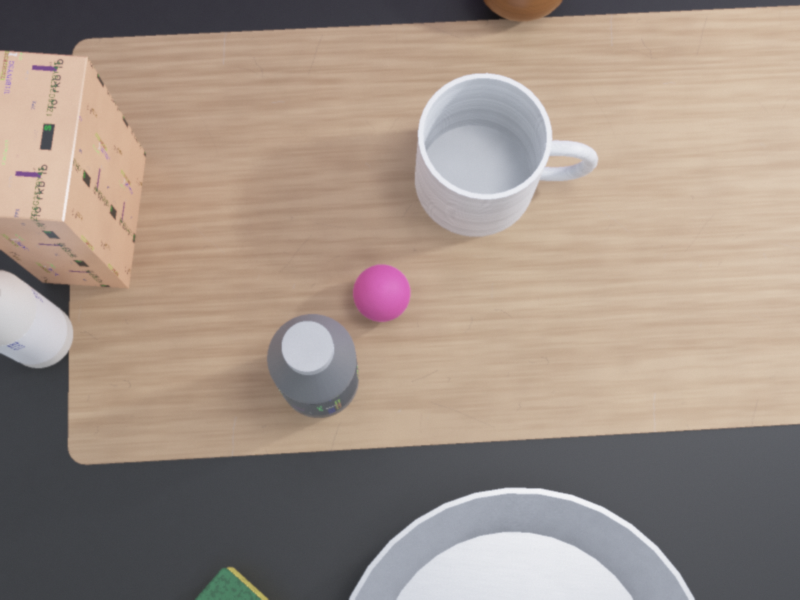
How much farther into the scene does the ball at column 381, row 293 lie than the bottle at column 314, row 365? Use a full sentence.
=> The difference in camera distance, the ball at column 381, row 293 minus the bottle at column 314, row 365, is 9.5 centimetres.
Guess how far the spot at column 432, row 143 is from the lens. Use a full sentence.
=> The camera is separated from the spot at column 432, row 143 by 78.9 centimetres.
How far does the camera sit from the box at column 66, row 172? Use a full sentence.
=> From where the picture was taken, the box at column 66, row 172 is about 61.6 centimetres away.
